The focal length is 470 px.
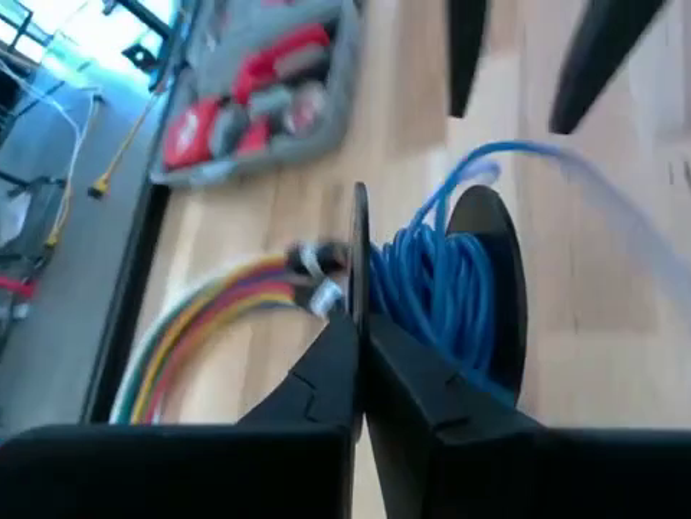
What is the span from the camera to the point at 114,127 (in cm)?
282.4

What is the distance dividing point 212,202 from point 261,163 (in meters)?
0.067

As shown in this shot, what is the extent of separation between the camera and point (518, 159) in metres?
0.244

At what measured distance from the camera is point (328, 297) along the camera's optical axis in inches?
10.24

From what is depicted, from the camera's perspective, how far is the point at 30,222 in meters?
2.869

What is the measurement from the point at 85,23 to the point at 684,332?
15.225ft

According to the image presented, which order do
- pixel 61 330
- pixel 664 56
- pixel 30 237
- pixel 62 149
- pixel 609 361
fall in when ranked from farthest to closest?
pixel 62 149 > pixel 30 237 > pixel 61 330 > pixel 664 56 > pixel 609 361

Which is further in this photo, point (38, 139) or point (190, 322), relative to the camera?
point (38, 139)

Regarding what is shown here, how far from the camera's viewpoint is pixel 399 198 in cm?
27.8

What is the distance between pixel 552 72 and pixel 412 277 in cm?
19.0

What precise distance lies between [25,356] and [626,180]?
302.1 centimetres

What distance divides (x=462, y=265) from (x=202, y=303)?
24.4cm

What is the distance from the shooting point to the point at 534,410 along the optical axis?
19.8cm

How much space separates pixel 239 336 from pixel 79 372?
2149mm

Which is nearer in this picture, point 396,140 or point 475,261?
point 475,261

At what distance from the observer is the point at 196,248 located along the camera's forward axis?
37.8 centimetres

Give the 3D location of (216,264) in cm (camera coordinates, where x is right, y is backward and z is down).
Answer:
(-10.0, -35.5, 0.4)

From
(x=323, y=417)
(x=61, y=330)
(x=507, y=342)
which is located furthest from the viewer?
(x=61, y=330)

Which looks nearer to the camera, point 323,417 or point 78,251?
point 323,417

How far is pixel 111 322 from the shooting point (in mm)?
386

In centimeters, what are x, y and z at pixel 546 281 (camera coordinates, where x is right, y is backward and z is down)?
(8.9, -21.4, 1.0)

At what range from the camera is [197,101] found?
0.421 metres

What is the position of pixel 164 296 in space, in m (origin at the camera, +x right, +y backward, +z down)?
(-0.152, -0.380, 0.031)
